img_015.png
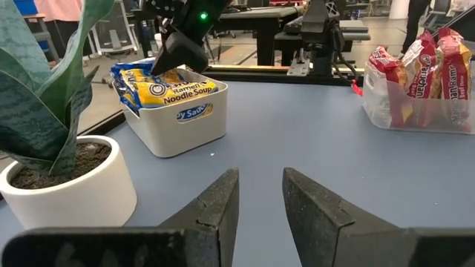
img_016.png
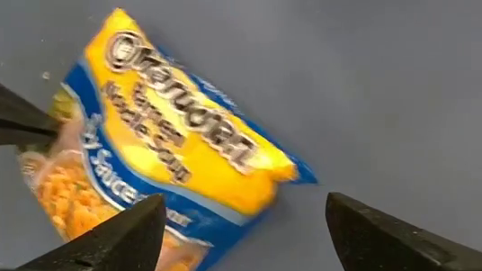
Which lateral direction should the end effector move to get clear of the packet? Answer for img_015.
left
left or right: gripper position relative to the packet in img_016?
right
